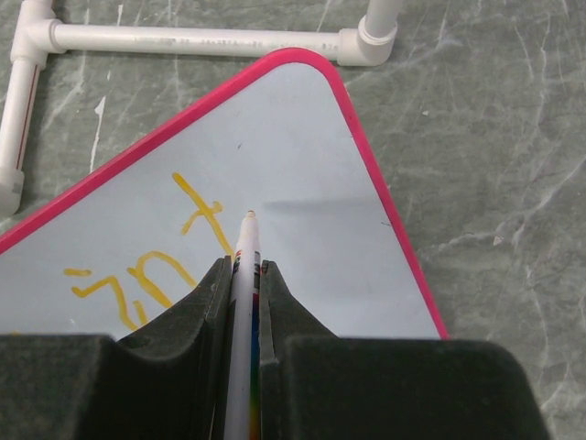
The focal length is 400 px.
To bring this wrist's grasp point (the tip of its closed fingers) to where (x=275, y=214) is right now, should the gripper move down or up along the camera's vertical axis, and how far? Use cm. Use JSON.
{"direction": "up", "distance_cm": 2.1}

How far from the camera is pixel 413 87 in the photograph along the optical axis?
0.39 meters

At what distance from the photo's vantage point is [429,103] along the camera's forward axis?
1.279ft

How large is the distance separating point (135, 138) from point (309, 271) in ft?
0.90

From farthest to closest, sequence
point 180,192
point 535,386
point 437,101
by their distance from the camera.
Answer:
point 437,101 → point 535,386 → point 180,192

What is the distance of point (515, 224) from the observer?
1.208 feet

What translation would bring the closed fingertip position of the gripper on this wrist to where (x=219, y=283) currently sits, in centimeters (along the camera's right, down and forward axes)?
(-0.3, 0.0, -4.0)

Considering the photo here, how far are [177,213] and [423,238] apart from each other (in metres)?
0.25

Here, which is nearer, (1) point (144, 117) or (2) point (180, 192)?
(2) point (180, 192)

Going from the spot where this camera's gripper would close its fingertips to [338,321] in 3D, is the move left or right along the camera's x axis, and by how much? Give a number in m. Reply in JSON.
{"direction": "right", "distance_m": 0.044}

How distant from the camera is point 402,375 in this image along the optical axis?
3.3 centimetres

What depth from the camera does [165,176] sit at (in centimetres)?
18.1

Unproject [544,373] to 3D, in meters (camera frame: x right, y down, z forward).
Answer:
(0.211, 0.129, 0.349)

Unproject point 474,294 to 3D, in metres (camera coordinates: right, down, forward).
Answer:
(0.159, 0.066, 0.361)

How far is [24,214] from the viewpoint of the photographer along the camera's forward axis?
0.40m

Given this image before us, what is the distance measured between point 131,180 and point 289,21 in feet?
1.02

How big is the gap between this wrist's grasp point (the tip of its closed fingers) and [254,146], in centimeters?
6.5

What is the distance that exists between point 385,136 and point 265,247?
22.6 cm

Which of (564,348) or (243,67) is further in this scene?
(243,67)

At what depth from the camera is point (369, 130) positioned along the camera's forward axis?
390mm

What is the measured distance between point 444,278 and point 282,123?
0.812 feet

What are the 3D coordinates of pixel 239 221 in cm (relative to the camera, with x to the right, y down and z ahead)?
(-2.8, 0.1, 20.0)

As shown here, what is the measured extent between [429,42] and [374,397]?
17.01 inches

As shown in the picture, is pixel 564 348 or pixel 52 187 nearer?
pixel 564 348

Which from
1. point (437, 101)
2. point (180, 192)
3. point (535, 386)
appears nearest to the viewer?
point (180, 192)

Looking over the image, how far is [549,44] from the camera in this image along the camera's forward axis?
15.42 inches

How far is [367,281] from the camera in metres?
0.23
